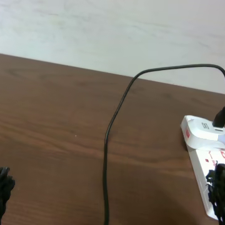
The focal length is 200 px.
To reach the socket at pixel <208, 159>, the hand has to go right.
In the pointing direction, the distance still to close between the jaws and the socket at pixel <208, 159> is 18 cm.
